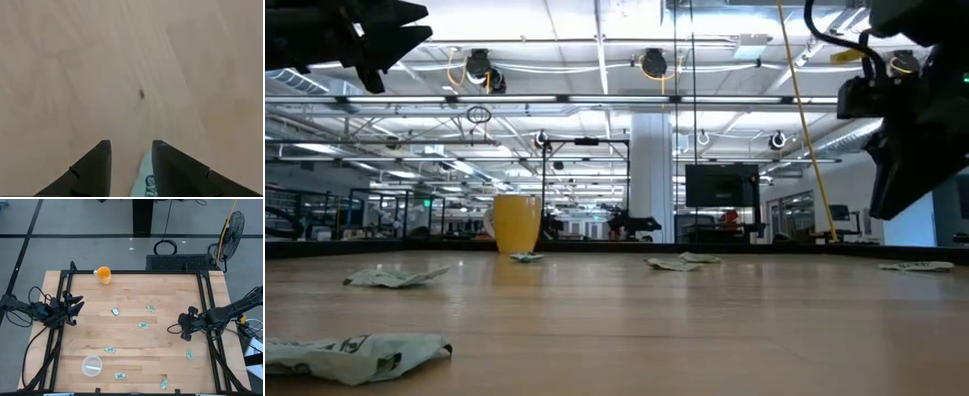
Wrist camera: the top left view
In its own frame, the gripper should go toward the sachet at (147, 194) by 0.02 metres right and 0.05 metres down.
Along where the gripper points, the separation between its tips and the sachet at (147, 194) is 0.03 metres.
